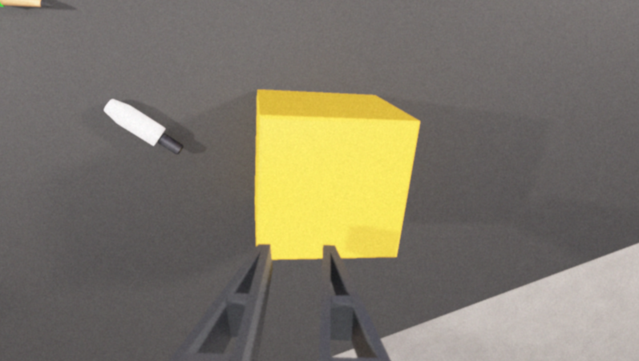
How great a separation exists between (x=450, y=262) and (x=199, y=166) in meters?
0.155

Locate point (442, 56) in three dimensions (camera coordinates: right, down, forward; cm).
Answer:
(5.9, -5.9, 18.7)

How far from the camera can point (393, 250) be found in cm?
15.5

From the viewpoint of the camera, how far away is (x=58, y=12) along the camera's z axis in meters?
0.154

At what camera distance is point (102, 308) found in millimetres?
208

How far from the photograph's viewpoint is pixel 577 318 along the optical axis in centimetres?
122.8

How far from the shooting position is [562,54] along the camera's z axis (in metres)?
0.196

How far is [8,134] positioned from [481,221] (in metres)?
0.241

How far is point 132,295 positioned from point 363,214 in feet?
0.462

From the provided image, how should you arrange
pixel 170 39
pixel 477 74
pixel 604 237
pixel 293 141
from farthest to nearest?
pixel 604 237 > pixel 477 74 > pixel 170 39 > pixel 293 141

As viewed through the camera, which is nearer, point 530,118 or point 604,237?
point 530,118

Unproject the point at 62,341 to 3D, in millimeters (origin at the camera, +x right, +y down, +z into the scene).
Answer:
(-141, 88, 211)

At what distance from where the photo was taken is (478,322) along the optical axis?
45.95 inches

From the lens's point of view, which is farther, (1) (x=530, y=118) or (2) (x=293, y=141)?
(1) (x=530, y=118)

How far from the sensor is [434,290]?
0.241 m

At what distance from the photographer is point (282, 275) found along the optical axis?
0.218 meters
